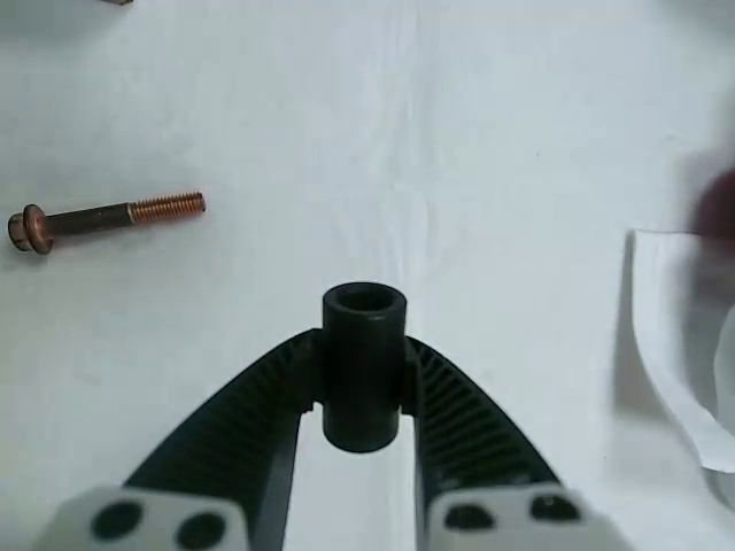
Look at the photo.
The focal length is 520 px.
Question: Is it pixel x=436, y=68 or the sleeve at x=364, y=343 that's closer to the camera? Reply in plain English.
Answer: I'd say the sleeve at x=364, y=343.

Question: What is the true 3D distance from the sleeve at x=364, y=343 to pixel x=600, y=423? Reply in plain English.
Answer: They're about 175 mm apart.

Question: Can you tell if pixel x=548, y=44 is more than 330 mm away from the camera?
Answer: No

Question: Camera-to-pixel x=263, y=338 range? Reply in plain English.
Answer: Pixel x=263, y=338 sits about 227 mm away.

